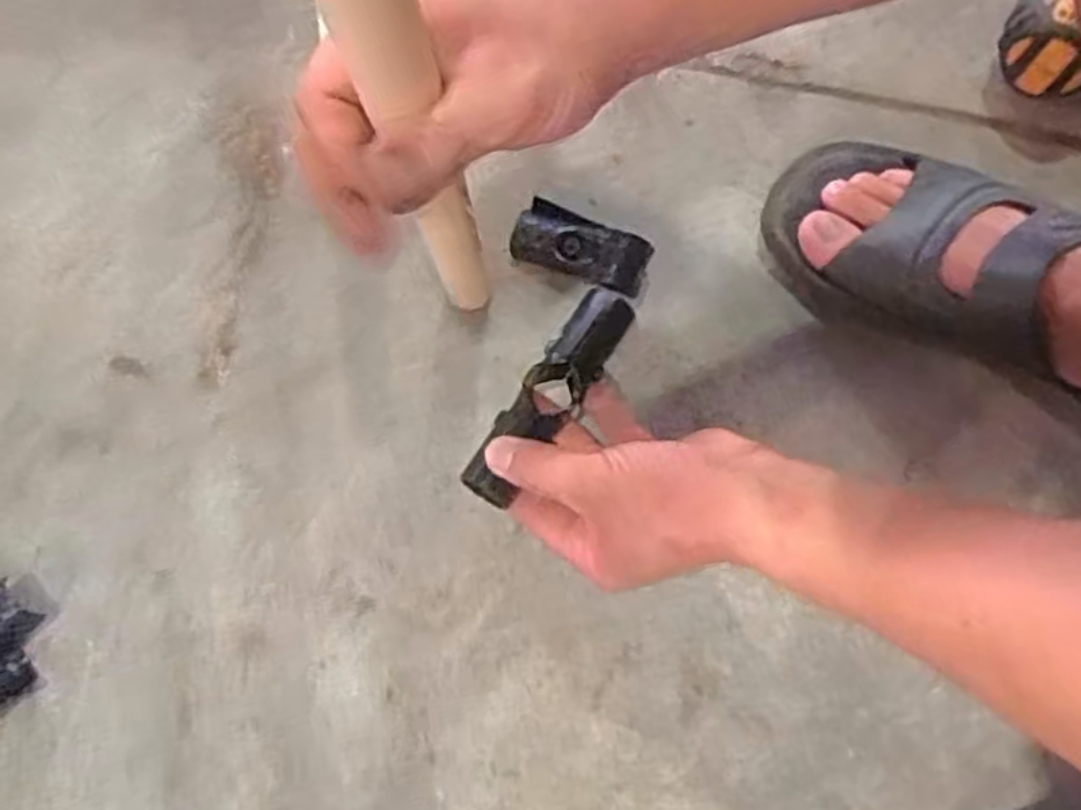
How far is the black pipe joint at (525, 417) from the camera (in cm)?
48.7
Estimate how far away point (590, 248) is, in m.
0.520
